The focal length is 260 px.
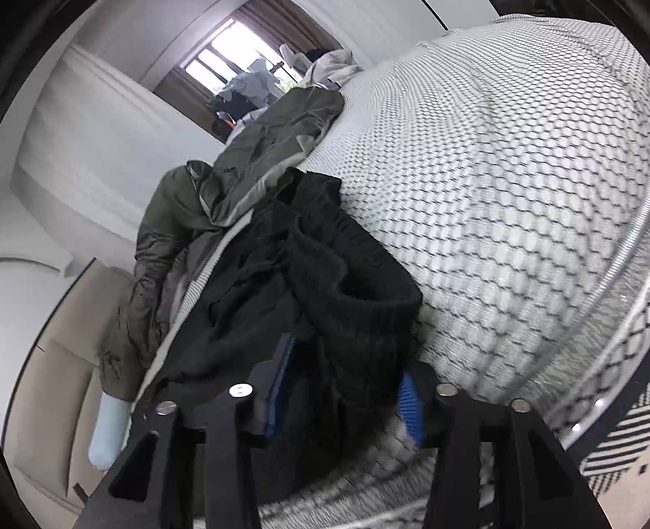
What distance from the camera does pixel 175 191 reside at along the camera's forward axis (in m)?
0.781

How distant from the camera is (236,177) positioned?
2.727 ft

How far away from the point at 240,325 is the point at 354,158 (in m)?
0.254

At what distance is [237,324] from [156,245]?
859mm

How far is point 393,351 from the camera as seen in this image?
0.098 meters

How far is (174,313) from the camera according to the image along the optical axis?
2.510 feet

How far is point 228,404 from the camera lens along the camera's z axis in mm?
68

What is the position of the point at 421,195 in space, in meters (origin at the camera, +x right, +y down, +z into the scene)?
(0.070, -0.051, 0.176)

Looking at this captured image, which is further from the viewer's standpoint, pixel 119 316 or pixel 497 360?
pixel 119 316

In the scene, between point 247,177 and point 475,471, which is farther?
point 247,177

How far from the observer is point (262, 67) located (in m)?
3.013

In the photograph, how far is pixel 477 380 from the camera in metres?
0.086

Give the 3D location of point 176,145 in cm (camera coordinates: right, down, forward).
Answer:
(-109.1, -87.5, 152.5)

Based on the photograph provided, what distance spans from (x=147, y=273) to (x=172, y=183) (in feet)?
1.141

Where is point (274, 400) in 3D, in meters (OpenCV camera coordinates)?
(-0.017, 0.043, 0.074)

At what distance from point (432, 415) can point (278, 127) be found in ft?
3.206

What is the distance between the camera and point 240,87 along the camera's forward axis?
2.954m

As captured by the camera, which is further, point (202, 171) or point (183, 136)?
point (183, 136)

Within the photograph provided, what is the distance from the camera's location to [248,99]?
308.5 cm

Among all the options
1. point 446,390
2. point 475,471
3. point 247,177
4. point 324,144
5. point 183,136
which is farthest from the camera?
point 183,136

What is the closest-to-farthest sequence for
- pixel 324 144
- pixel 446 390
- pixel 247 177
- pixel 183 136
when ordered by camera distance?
pixel 446 390 → pixel 324 144 → pixel 247 177 → pixel 183 136

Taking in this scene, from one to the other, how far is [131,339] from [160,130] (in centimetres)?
152.9

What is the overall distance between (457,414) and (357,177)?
0.266 metres
